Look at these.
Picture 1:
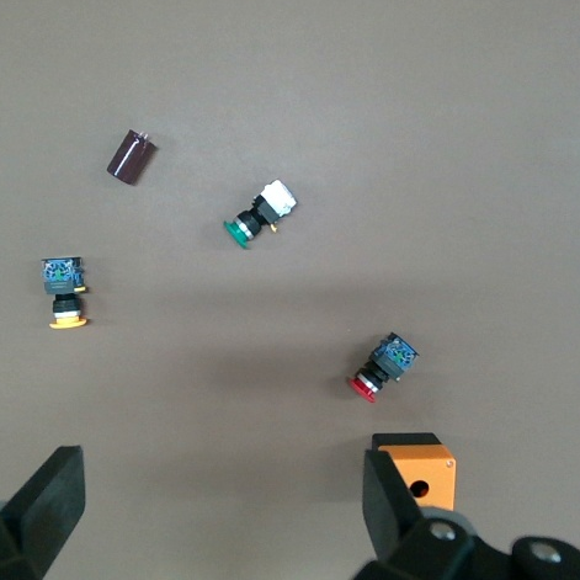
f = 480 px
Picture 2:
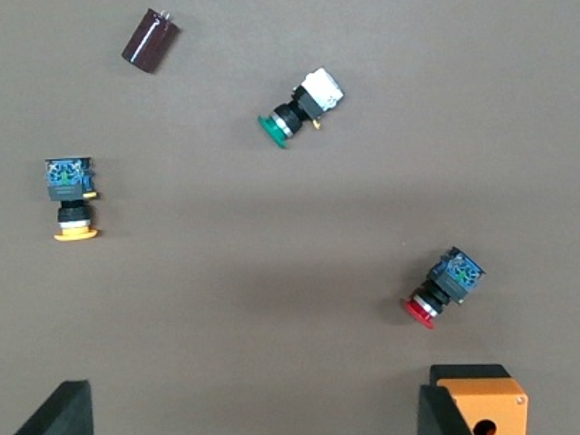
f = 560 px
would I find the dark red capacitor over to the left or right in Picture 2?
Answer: Left.
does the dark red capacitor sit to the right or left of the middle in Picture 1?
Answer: Left.
